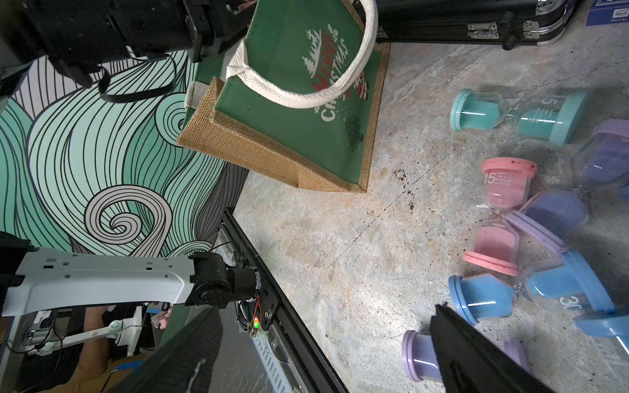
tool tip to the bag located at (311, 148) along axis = 22.3 cm
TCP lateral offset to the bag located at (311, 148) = left 1.3 cm
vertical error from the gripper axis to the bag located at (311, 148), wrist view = up 0.9 cm
